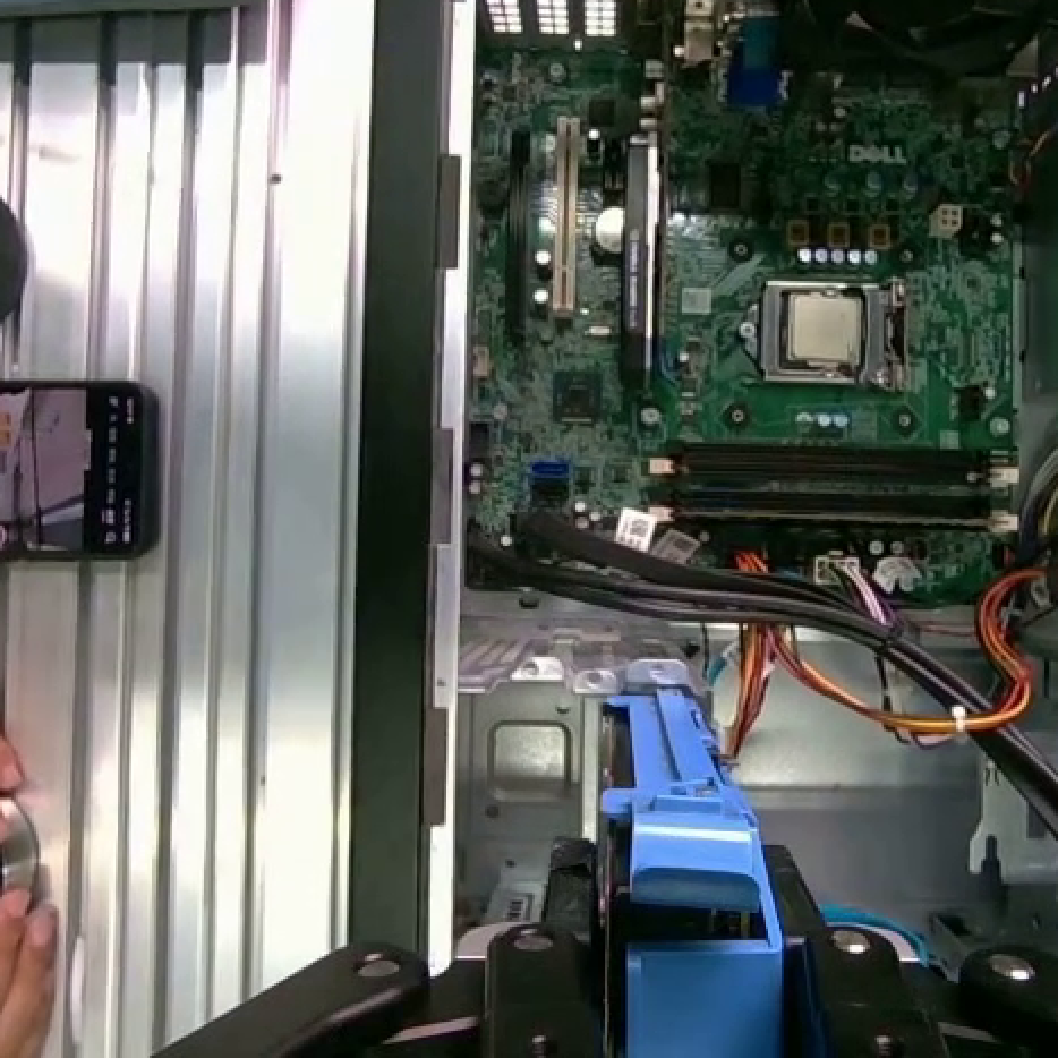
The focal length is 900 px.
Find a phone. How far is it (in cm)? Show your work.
Pixel: (14, 470)
Edge pixels: (27, 384), (27, 558)
Size in pixels = 558 - 384 = 174 px
True size ≈ 7.7 cm
Depth = focal length * true size / size in pixels = 900 * 7.7 / 174 = 39.8 cm
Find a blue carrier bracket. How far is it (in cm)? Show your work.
Pixel: (698, 995)
Edge pixels: (631, 881), (764, 867)
Size in pixels = sqrt((764 - 631)^2 + (881 - 867)^2) = 134 px
True size ≈ 1.8 cm
Depth = focal length * true size / size in pixels = 900 * 1.8 / 134 = 12.1 cm
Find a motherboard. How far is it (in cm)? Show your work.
Pixel: (744, 309)
Edge pixels: (738, 547), (751, 26)
Size in pixels = sqrt((751 - 738)^2 + (547 - 26)^2) = 521 px
True size ≈ 21.8 cm
Depth = focal length * true size / size in pixels = 900 * 21.8 / 521 = 37.7 cm
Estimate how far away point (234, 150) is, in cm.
41.2
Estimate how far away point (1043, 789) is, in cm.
30.4
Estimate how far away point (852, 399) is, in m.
0.396
